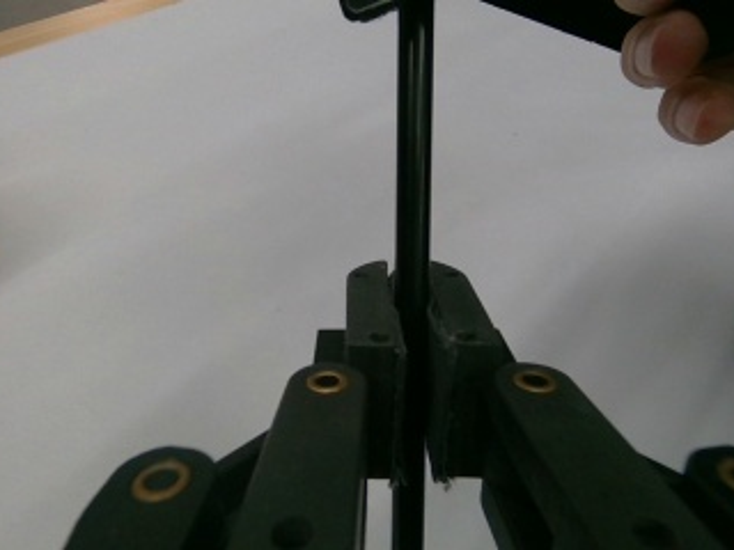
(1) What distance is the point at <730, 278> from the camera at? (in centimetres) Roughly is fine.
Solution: Looks like 23 centimetres.
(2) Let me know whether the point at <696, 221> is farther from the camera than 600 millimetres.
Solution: no
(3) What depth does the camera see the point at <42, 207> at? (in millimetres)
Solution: 245 millimetres, roughly.
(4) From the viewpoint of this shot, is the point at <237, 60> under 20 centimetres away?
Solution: no
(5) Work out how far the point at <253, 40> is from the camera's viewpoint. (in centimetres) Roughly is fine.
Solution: About 37 centimetres from the camera.
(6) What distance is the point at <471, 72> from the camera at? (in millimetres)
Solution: Roughly 350 millimetres.
